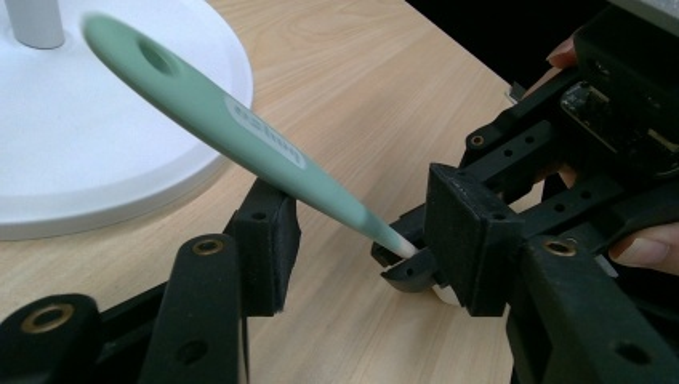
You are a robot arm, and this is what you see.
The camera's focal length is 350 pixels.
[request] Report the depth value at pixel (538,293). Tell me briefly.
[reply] Close to 0.064 m.
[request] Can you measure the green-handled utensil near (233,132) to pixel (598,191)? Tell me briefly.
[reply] approx 0.130 m
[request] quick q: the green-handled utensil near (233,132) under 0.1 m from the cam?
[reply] yes
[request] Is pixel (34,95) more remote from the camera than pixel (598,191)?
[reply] yes
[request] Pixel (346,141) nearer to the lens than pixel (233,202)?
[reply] no
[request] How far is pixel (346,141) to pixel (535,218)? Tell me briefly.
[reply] I get 0.136 m.
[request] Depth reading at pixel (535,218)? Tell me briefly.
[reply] 0.134 m.
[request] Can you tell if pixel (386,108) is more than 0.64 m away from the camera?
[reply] no
